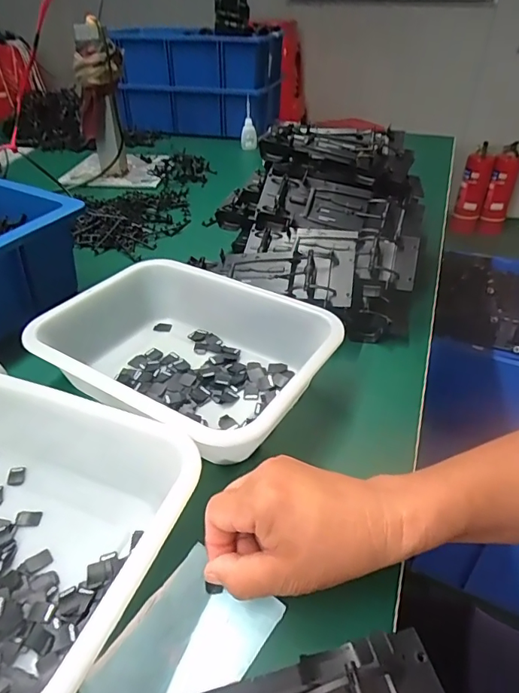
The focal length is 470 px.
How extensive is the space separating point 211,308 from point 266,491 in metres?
0.266

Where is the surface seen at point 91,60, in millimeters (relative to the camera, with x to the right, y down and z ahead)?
(-283, -480, 784)

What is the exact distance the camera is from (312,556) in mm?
251

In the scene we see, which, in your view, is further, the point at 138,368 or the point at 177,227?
the point at 177,227

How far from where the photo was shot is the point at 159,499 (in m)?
0.336

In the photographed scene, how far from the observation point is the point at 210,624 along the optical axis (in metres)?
0.277

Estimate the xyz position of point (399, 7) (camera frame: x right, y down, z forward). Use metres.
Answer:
(0.657, -1.584, 2.184)

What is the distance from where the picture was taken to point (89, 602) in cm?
28.2

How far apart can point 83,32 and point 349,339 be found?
0.702m

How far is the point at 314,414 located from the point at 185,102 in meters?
1.025

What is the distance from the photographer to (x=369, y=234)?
0.533m

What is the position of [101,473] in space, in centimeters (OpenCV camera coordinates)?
(-12.0, 9.6, 35.4)

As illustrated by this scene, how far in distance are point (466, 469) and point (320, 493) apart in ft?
0.322

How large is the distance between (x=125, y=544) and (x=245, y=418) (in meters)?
0.139

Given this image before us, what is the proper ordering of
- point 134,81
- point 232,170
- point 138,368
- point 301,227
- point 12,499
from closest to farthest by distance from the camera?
1. point 12,499
2. point 138,368
3. point 301,227
4. point 232,170
5. point 134,81

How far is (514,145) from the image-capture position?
96.06 inches

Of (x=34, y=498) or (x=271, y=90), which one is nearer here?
(x=34, y=498)

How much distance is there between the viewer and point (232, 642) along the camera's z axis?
269 mm

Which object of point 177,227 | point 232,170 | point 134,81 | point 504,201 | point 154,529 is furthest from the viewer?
point 504,201

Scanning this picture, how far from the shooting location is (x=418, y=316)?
50.3 centimetres

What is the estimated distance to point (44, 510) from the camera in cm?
33.6

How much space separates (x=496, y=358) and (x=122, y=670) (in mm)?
1176

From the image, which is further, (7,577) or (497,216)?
(497,216)
